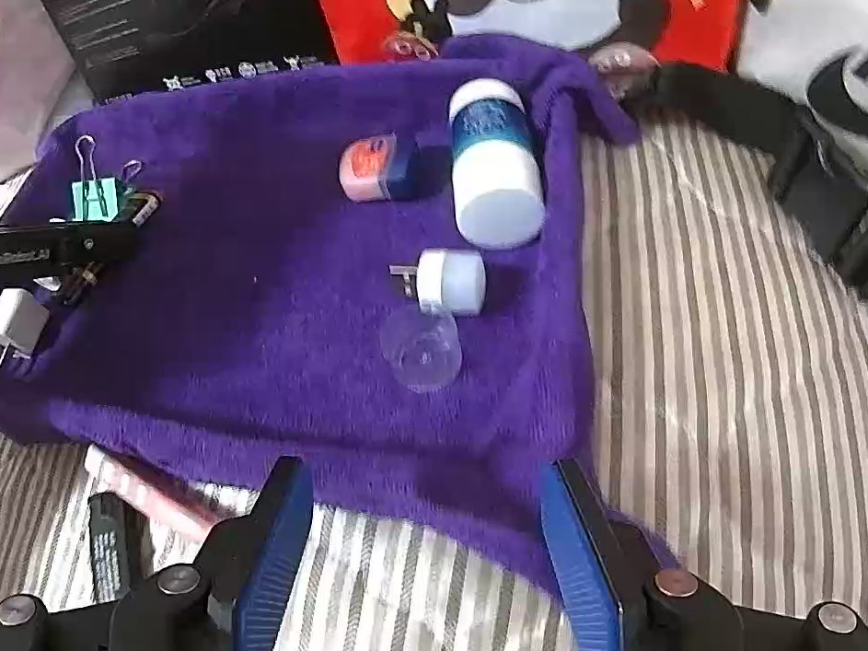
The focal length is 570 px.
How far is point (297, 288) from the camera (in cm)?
24.0
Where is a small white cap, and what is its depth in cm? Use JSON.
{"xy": [451, 281], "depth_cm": 20.2}
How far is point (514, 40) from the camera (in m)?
0.245
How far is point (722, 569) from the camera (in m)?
0.153
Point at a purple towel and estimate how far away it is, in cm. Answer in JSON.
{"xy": [270, 347], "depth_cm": 22.6}
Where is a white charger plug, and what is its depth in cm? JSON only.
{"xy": [9, 324], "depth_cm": 23.4}
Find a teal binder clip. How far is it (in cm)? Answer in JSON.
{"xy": [92, 200], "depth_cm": 29.1}
